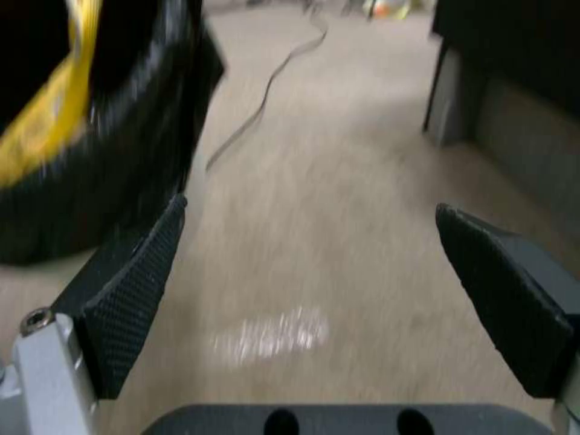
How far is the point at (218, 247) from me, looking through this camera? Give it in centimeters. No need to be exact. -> Close to 51 cm.
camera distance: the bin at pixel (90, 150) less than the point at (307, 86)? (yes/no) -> Yes.
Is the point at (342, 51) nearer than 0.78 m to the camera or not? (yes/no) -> No.
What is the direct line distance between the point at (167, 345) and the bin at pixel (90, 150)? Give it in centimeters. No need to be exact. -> About 32 cm apart.
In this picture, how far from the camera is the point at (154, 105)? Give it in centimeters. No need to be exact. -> About 14 cm from the camera.
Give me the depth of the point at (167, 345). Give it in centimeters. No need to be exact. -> Estimated at 40 cm.
